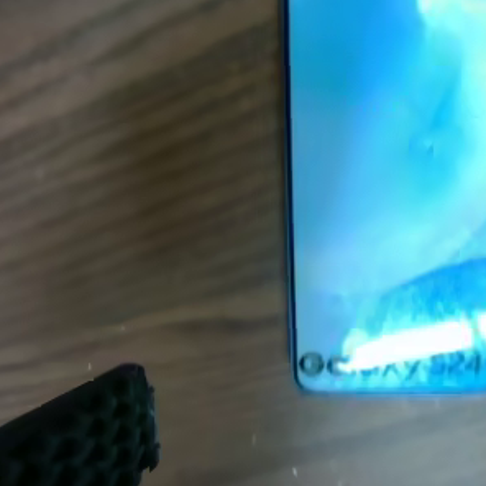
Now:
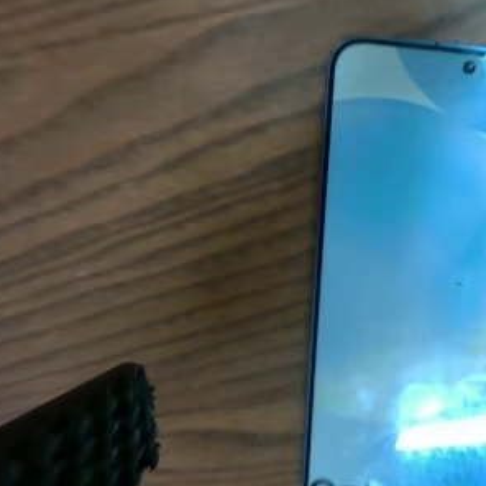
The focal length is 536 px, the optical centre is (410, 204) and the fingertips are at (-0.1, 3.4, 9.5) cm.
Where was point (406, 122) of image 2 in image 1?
out of view
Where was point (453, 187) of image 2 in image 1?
[414, 54]
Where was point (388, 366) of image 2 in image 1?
[362, 244]
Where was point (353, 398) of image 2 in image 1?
[333, 274]
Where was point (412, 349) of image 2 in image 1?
[385, 223]
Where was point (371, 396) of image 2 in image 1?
[350, 274]
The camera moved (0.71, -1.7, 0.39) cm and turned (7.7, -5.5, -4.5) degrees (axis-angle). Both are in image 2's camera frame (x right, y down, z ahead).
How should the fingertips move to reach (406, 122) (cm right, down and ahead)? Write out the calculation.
Match in image 1: out of view, so can't triangulate
Depth ~ 14.6 cm
Right of the camera = (x - centre x) * depth / focal length = (406 - 410) * 14.6 / 536 = -0.1 cm
Down from the camera = (y - centre y) * depth / focal length = (122 - 204) * 14.6 / 536 = -2.2 cm
From the fingertips = (right, down, depth) - fingertips = (-0.1, -2.2, 14.6) - (-0.1, 3.4, 9.5) = (0.0, -5.6, 5.1) cm
Between the fingers? no
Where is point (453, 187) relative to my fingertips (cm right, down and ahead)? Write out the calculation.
Match in image 1: (414, 54)
Lens distortion: small
Corrected for the turn = (414, 54) rotated by (-7.7, 5.5, 4.5) degrees = (474, 131)
Parallax in y = 131 - 187 = -56 px
Pixels from centre = 131 - 204 = -73 px
Depth = (focal length * move down - pixels from centre * move ahead) / parallax = (536 * (-1.7) - (-73) * 0.39) / (-56) = (-911.2 - (-28.47)) / (-56) = -882.73 / (-56) = 15.8 cm
Right of the camera = (x - centre x) * depth / focal length = (453 - 410) * 15.8 / 536 = 1.3 cm
Down from the camera = (y - centre y) * depth / focal length = (187 - 204) * 15.8 / 536 = -0.5 cm
From the fingertips = (right, down, depth) - fingertips = (1.3, -0.5, 15.8) - (-0.1, 3.4, 9.5) = (1.4, -3.9, 6.3) cm
Between the fingers? no
